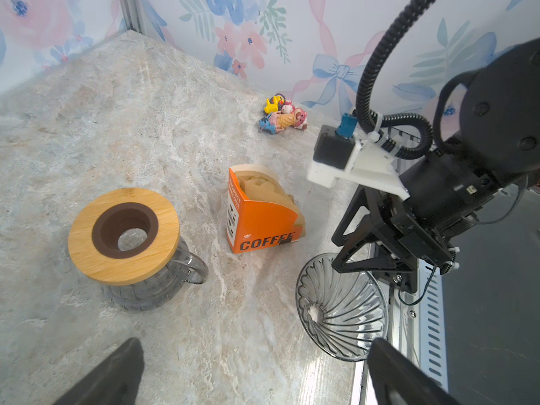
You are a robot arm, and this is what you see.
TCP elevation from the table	232 millimetres
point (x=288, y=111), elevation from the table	34 millimetres
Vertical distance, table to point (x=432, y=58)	151 millimetres
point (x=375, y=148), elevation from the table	205 millimetres
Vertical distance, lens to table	337 millimetres
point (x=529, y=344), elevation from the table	0 millimetres
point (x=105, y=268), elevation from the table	109 millimetres
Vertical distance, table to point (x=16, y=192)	0 millimetres
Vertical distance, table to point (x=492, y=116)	277 millimetres
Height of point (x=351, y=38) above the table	134 millimetres
